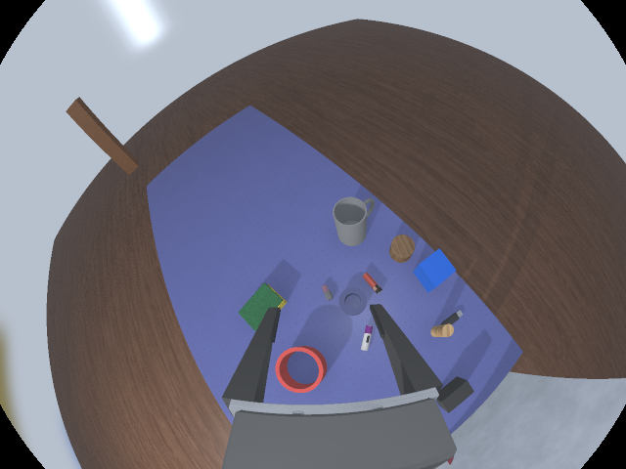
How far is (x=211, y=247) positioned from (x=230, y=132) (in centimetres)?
52.3

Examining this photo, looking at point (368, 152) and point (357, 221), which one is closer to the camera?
point (357, 221)

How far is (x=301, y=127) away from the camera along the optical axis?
1.662 m

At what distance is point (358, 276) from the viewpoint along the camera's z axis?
1.511 feet

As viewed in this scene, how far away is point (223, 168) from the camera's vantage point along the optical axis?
71.1cm

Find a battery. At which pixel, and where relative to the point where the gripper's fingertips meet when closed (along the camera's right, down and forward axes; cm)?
(367, 338), offset (9.5, 14.3, 22.1)

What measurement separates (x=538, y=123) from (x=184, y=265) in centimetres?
309.5

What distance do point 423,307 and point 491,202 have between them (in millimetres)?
1155

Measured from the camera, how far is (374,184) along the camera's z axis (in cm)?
128.0

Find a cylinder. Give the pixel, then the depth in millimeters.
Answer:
[442,330], 314 millimeters

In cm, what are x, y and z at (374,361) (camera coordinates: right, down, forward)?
(12.1, 25.0, 37.7)

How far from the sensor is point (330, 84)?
1.932 meters

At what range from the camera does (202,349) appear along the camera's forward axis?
1.480 feet

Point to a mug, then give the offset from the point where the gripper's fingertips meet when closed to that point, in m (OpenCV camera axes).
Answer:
[351,216], offset (0.078, -0.099, 0.332)

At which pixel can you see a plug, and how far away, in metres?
(327, 292), 0.447 metres

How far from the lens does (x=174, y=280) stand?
0.554m

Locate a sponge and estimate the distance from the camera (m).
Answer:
(260, 305), 0.441 m

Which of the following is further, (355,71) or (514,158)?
(355,71)

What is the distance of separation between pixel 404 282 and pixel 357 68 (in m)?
2.592

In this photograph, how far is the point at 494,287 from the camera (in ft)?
2.833

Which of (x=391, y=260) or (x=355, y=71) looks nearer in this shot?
(x=391, y=260)

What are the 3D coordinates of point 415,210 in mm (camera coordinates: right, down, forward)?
(574, -135, 1151)
